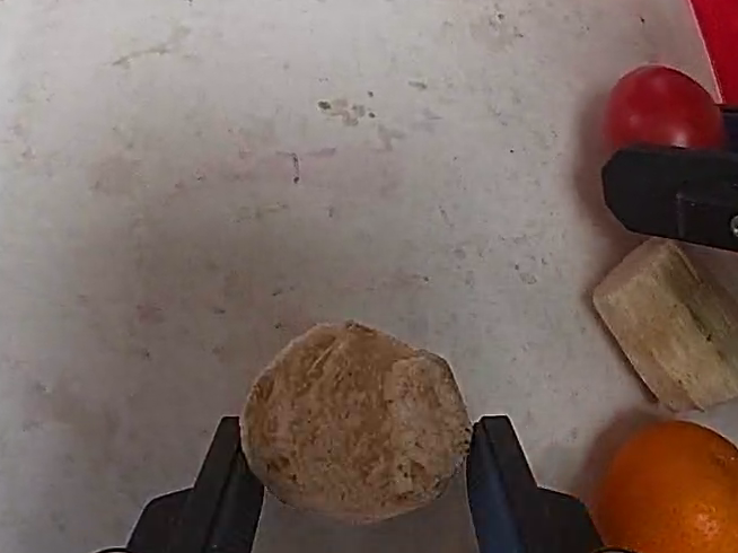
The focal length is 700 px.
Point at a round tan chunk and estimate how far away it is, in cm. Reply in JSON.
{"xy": [356, 430], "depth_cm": 10.3}
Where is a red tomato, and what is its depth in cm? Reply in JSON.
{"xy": [657, 104], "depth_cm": 13.9}
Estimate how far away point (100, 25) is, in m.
0.149
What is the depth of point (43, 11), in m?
0.147
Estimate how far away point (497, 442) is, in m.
0.103
